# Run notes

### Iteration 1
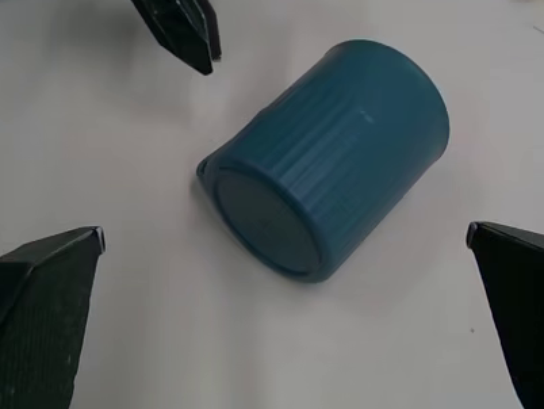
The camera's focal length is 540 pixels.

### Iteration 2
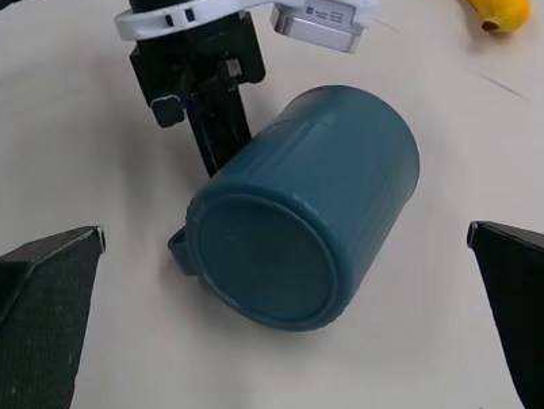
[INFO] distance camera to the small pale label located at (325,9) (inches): 9.4
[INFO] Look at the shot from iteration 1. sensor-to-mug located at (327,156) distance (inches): 8.8

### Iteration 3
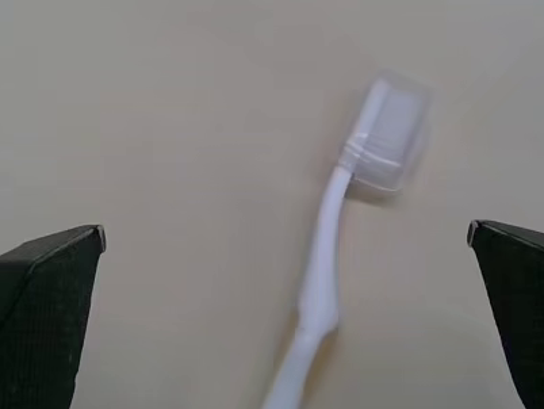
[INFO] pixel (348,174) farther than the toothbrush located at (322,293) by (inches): 0.8
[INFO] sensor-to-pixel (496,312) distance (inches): 3.7
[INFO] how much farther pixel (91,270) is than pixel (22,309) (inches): 1.1
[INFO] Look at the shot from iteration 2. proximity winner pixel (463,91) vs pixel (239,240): pixel (239,240)
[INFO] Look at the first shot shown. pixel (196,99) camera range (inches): 12.6
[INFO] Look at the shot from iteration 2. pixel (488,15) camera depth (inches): 17.3
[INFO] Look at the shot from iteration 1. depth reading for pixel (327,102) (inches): 9.3
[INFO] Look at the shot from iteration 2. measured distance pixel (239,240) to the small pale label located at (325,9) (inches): 4.4
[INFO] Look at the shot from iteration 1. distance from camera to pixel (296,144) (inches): 8.8
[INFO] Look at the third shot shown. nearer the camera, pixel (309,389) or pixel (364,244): pixel (309,389)
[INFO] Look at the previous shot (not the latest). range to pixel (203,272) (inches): 8.9
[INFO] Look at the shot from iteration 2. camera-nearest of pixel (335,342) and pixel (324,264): pixel (324,264)
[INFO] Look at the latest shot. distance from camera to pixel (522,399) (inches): 3.3
